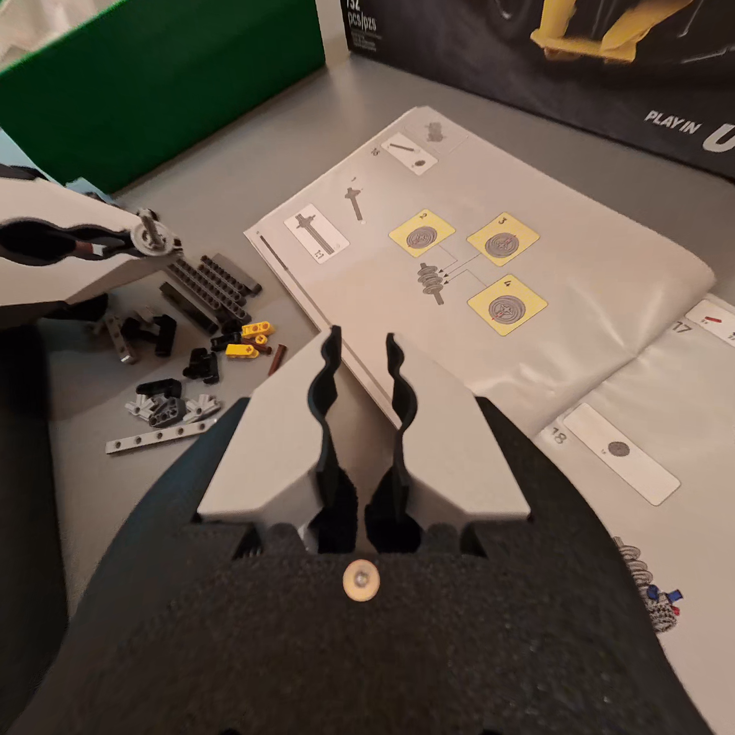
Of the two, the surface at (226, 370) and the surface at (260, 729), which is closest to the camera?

The closer one is the surface at (260, 729).

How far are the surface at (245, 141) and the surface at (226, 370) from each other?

I get 24.0 cm.

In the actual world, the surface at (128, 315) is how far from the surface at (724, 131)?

My estimate is 43.4 cm.

